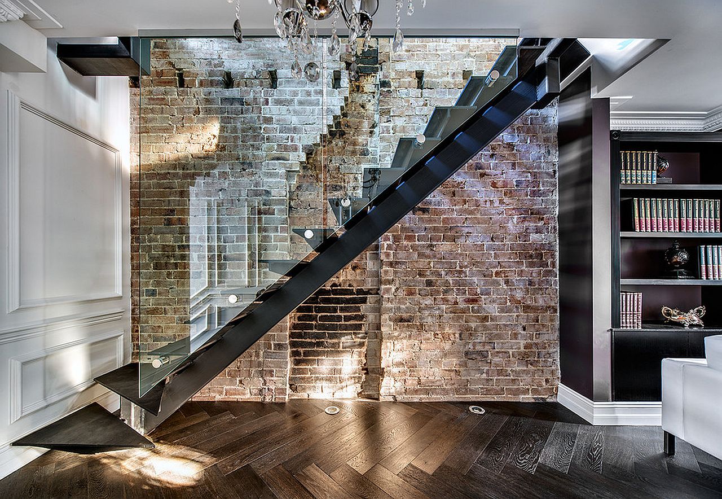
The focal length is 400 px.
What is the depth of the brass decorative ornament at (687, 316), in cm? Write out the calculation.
Endpoints: (661, 313), (705, 313)
Real size ≈ 36.7 cm
Size in the image = 705 - 661 = 44 px
Depth = focal length * real size / size in the image = 400 * 36.7 / 44 = 333.6 cm
